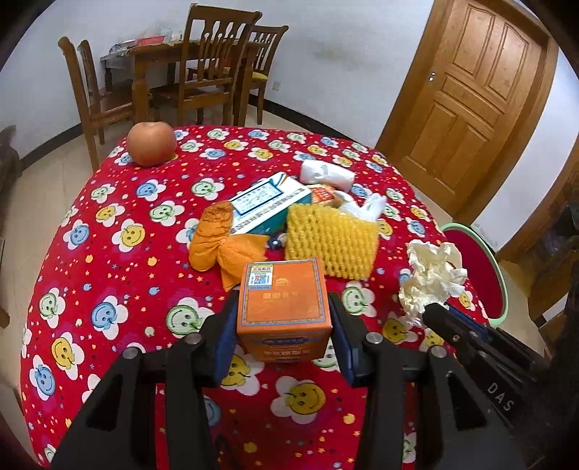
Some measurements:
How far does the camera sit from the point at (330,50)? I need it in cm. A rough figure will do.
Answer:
Maybe 128 cm.
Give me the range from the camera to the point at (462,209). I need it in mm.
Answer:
1385 mm or so.
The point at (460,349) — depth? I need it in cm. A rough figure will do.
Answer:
I'd say 9 cm.
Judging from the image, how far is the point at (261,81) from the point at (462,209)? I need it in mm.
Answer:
~1867 mm
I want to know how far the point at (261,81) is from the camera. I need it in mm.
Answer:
Approximately 1340 mm.
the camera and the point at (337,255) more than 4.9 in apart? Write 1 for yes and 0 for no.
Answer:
1
